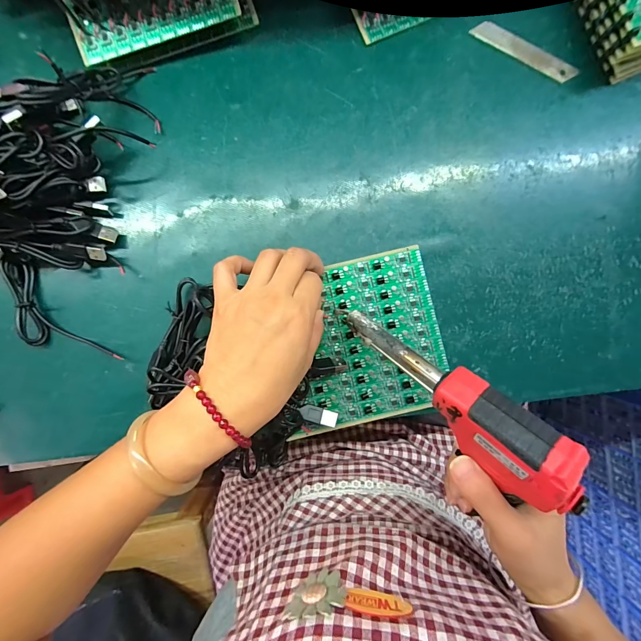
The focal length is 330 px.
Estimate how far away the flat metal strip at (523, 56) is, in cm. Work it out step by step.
Opposite edges: (476, 26), (572, 77)
True size ≈ 9.9 cm
Size in pixels = √((572 - 476)² + (77 - 26)²) = 109 px
Distance = focal length · true size / size in pixels = 330 · 9.9 / 109 = 30.0 cm
